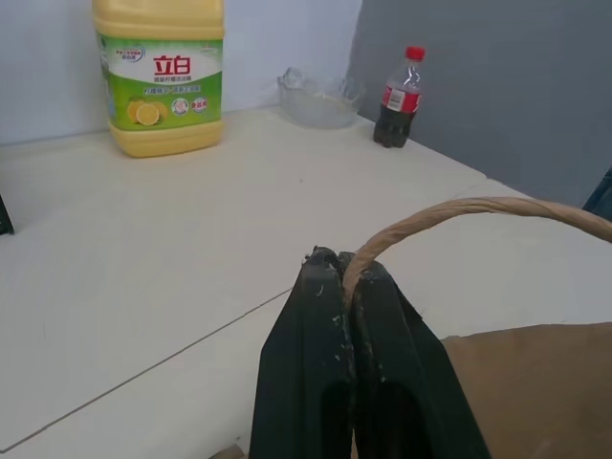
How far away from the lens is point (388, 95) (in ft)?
2.00

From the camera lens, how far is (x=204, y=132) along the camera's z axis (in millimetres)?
521

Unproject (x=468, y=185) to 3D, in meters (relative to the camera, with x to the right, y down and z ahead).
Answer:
(0.252, -0.069, 0.581)

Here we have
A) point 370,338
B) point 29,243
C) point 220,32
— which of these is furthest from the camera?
point 220,32

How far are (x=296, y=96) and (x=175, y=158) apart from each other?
246 millimetres

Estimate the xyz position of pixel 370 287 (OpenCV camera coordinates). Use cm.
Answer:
(1.3, 1.1, 7.3)

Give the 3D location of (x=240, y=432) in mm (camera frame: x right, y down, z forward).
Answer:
(-40, 127, 235)

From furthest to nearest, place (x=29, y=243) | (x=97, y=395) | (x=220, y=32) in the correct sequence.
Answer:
(x=220, y=32)
(x=29, y=243)
(x=97, y=395)

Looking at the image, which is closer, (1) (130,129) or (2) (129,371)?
(2) (129,371)

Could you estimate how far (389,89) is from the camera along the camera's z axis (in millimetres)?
607

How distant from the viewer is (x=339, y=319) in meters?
0.07

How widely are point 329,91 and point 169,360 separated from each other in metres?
0.65

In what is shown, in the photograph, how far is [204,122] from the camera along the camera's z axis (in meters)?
0.51

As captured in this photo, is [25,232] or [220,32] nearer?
[25,232]

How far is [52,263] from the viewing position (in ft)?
1.06

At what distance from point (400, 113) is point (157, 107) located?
36.9 centimetres

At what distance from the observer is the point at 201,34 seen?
447 mm

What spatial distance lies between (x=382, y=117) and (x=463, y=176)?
165 millimetres

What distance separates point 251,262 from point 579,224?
313 mm

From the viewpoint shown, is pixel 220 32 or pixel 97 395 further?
pixel 220 32

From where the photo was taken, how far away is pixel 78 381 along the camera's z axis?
0.24 m

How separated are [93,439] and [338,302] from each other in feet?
0.74

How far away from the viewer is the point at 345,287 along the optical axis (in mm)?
75
